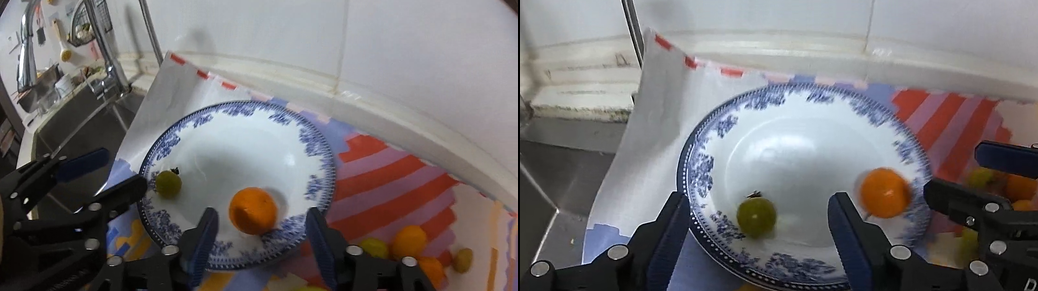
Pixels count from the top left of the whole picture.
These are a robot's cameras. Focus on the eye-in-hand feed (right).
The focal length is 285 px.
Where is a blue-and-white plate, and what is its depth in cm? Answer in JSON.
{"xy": [716, 135], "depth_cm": 26.6}
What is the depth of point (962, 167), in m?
0.235
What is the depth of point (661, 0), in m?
0.296
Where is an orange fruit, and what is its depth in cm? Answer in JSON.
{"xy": [885, 192], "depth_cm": 18.5}
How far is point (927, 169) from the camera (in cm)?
22.2
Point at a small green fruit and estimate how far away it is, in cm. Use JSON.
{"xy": [757, 217], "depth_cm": 18.9}
